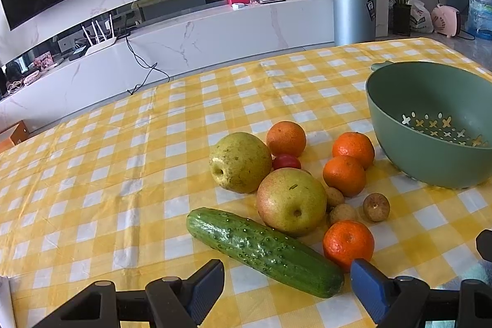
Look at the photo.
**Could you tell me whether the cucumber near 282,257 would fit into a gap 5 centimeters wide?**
yes

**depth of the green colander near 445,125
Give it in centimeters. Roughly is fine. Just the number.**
40

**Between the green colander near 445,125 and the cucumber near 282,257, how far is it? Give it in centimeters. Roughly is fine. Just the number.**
32

